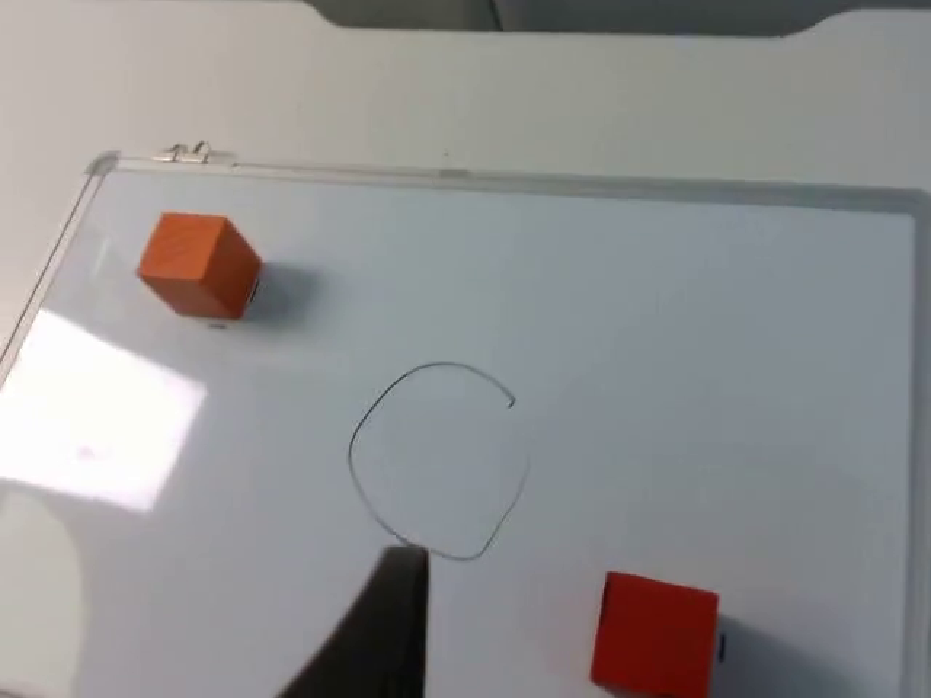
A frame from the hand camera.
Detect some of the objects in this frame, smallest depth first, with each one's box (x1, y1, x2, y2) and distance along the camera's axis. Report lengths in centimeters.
red cube: [591, 573, 719, 698], 38.8 cm
whiteboard: [0, 163, 927, 698], 49.2 cm
orange cube: [137, 212, 262, 320], 55.2 cm

